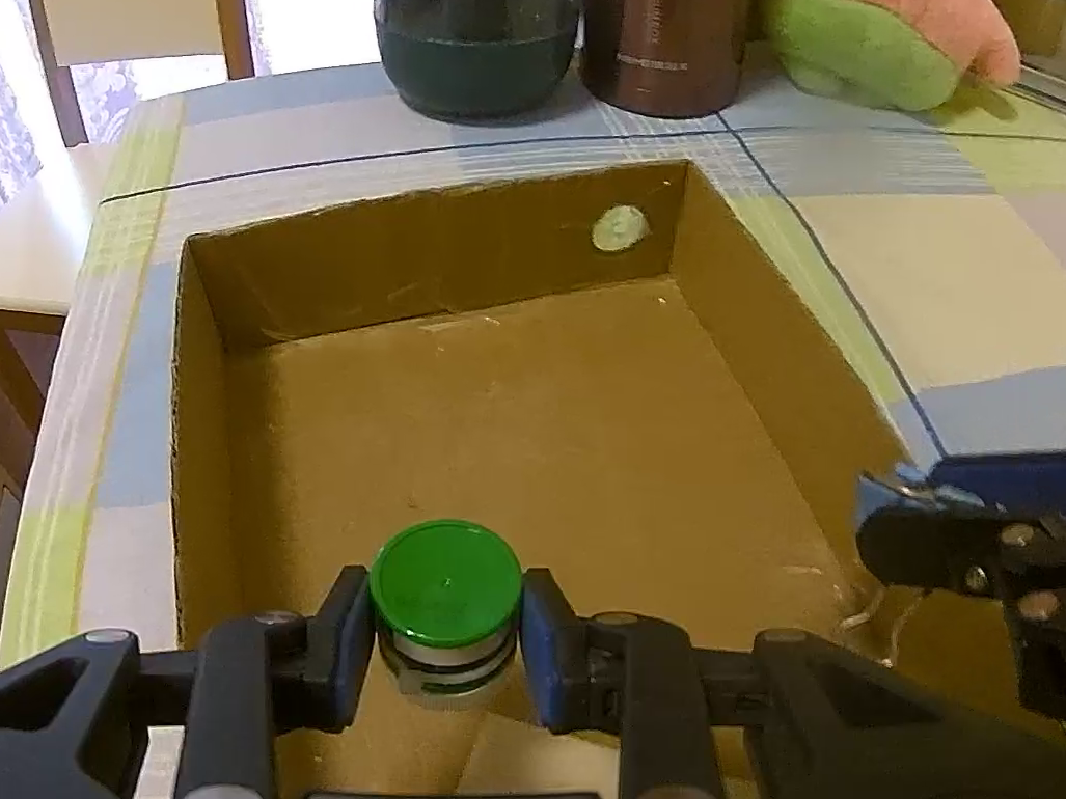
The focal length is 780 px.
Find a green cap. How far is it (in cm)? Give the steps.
Position in the image: (445, 581)
Endpoints: (370, 584), (520, 584)
Apparent span = 520 - 370 = 150 px
Real span ≈ 2.8 cm
Distance = focal length × real span / apparent span = 780 × 2.8 / 150 = 14.6 cm
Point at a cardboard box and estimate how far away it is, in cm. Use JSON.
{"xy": [647, 417], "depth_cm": 29.5}
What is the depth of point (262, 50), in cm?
124.9
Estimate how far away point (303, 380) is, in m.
0.312
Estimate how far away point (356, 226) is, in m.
0.295
